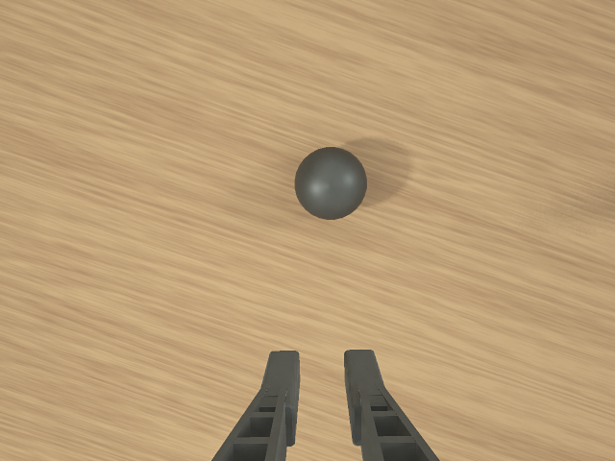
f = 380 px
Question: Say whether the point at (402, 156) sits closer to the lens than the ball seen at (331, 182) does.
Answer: No.

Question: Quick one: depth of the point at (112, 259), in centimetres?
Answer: 24.6 centimeters.

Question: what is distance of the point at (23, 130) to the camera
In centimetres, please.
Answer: 23.4 centimeters.

